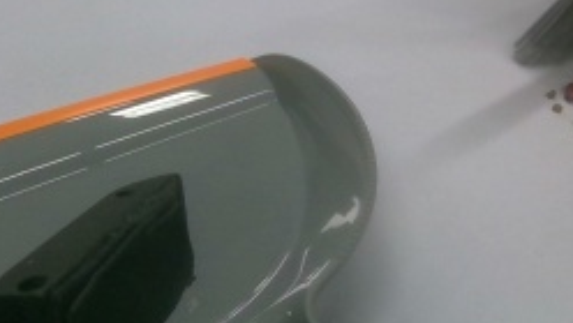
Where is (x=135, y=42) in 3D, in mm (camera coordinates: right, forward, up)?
(-77, 274, 62)

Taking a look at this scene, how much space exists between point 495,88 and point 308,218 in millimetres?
141

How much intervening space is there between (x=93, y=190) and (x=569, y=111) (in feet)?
0.752

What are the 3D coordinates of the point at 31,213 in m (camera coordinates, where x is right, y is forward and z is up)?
(-0.086, 0.186, -0.018)

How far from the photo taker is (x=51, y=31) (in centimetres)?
27.8

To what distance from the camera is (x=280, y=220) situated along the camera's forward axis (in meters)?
0.188

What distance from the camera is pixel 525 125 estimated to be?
23.7cm

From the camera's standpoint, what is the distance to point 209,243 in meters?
0.178

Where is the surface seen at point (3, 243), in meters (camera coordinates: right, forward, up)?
(-0.090, 0.177, -0.027)

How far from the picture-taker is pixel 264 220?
0.615 feet

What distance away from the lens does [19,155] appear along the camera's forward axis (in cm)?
20.3

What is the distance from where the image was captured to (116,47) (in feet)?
0.883

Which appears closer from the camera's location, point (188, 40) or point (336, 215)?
point (336, 215)

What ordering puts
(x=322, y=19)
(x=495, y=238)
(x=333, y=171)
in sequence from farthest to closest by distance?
(x=322, y=19)
(x=333, y=171)
(x=495, y=238)

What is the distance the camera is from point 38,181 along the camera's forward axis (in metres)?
0.196

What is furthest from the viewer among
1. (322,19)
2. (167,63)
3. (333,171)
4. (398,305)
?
(322,19)

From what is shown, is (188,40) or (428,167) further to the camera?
(188,40)

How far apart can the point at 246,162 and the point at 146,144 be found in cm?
4.1

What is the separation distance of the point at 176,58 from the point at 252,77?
0.147ft

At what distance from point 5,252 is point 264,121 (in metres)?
0.106

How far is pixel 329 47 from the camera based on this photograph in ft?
0.924

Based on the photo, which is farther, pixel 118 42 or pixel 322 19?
pixel 322 19

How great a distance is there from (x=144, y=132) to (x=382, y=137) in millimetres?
102
